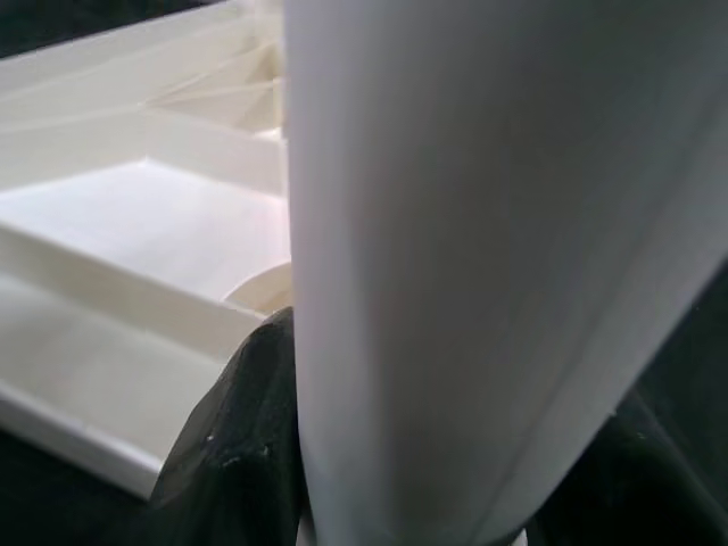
[INFO] real distance the surface at <625, 249> to the surface at <604, 87>: 1.8 cm
[INFO] true distance the surface at <341, 115> to the surface at <444, 529>: 5.3 cm
[INFO] the surface at <460, 198> to the surface at <379, 472> dist: 3.5 cm
[INFO] lens-to-surface at <444, 529> distance: 5.9 cm
[INFO] the surface at <341, 115> depth from viewpoint: 5.3 cm
